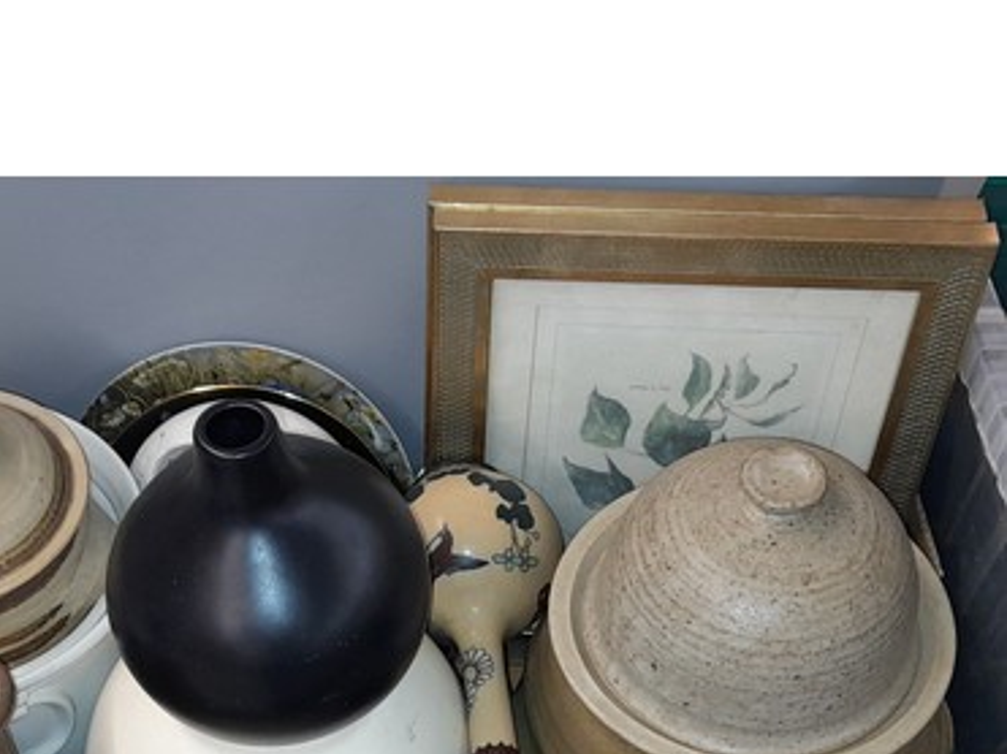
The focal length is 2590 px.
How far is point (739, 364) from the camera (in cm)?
136.5
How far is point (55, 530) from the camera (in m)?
1.295
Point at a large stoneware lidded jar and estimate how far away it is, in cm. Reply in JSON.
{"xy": [745, 679], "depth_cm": 121.5}
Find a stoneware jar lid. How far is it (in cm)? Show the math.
Position in the image: (755, 603)
Edges: (582, 589), (916, 617)
Apparent span = √((916 − 582)² + (617 − 589)²) = 335 px
Physical span ≈ 15.7 cm
Depth = focal length × physical span / apparent span = 2590 × 15.7 / 335 = 121.4 cm
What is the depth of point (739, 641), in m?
1.205
